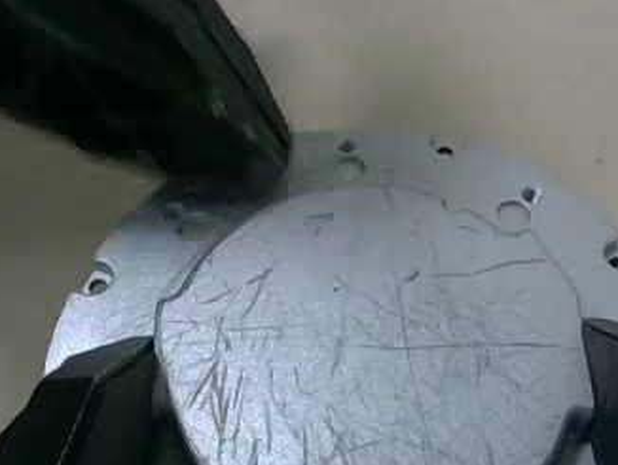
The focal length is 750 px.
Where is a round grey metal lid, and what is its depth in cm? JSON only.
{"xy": [370, 352], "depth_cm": 9.6}
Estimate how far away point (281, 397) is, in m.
0.093
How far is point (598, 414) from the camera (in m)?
0.093
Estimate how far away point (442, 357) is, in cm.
9.5
